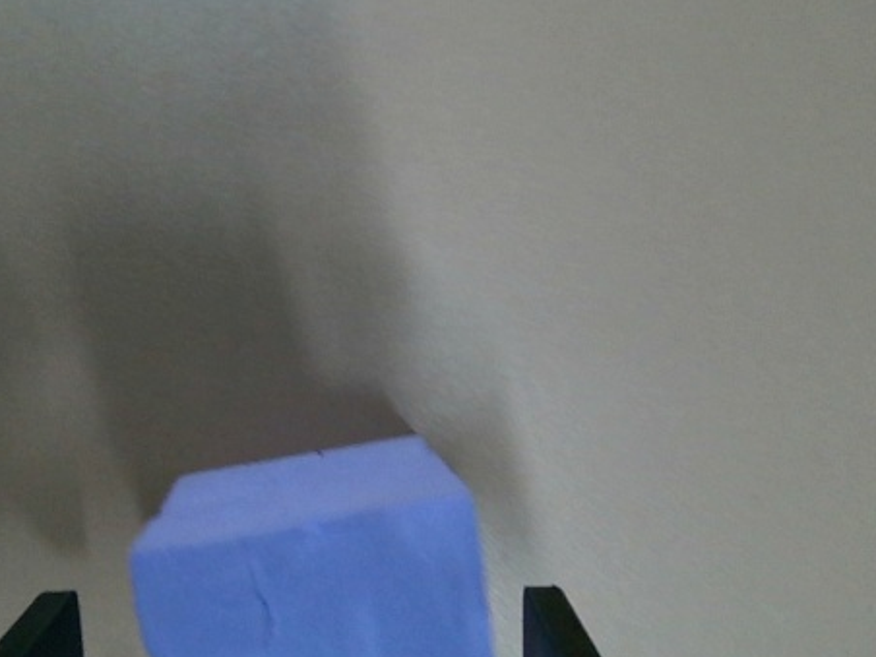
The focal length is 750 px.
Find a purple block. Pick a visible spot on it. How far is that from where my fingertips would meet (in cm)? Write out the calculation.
Where the fingertips would meet: pixel (303, 601), depth ~ 16.4 cm
Purple block: pixel (312, 605), depth ~ 12.7 cm
Forward = object depth - fingertip depth = 12.7 - 16.4 = -3.7 cm
Right of the fingertips ~ 0.4 cm
Down from the fingertips ~ -1.3 cm
Total distance = sqrt(forward**2 + right**2 + down**2) = sqrt((-3.7)**2 + 0.4**2 + (-1.3)**2) = 3.9 cm
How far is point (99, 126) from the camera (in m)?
0.18
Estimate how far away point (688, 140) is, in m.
0.19
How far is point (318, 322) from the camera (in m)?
0.18
